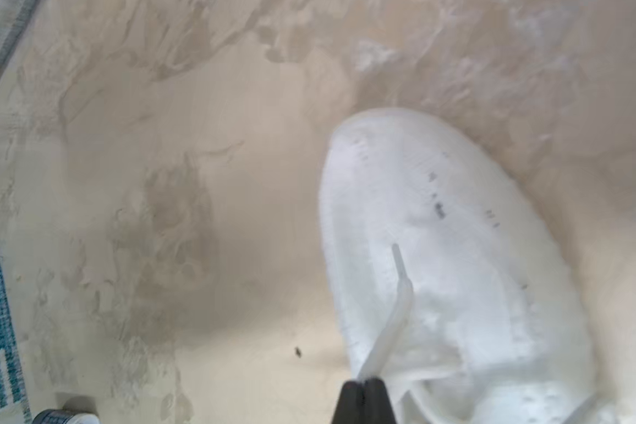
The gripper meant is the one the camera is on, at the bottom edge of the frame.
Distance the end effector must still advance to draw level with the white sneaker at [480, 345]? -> approx. 28 millimetres
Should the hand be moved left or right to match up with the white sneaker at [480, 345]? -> right
